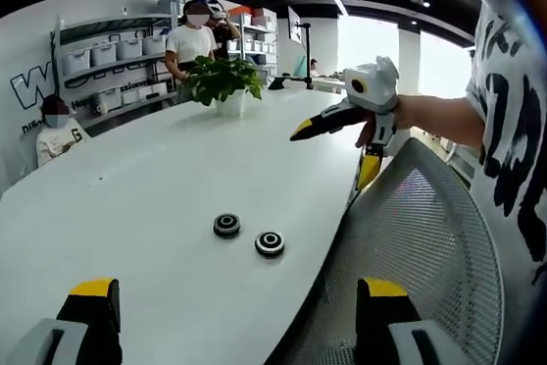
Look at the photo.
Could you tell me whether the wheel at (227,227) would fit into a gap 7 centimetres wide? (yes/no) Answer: yes
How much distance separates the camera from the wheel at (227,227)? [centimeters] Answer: Looks like 31.9 centimetres.
